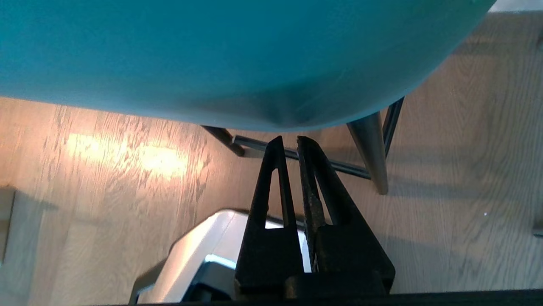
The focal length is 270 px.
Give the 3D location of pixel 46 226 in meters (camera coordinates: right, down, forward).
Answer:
(-0.872, 0.278, 1.040)

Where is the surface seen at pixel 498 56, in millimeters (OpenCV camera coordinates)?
(528, -228, 640)

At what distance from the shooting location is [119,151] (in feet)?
3.19

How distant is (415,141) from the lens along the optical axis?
67.2cm

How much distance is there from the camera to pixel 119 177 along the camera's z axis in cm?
95.5

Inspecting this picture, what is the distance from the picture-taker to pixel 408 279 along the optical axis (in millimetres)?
634

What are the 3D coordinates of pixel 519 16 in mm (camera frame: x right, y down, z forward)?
(574, -320, 639)

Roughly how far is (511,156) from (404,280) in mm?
366

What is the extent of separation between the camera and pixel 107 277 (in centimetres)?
90.8

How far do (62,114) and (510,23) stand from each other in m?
1.50

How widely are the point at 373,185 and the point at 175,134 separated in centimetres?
63.2

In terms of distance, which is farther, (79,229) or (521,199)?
(79,229)

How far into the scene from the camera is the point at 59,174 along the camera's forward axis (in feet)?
3.48

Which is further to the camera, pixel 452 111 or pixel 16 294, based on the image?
pixel 16 294

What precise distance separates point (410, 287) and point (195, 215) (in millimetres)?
606

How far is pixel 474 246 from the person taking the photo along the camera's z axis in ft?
1.97

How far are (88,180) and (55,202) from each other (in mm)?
182

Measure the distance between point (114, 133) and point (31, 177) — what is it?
18.36 inches

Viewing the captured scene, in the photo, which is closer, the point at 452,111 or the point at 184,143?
the point at 452,111

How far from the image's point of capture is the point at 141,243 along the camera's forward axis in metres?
0.89

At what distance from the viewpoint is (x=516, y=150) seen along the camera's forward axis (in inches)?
23.65
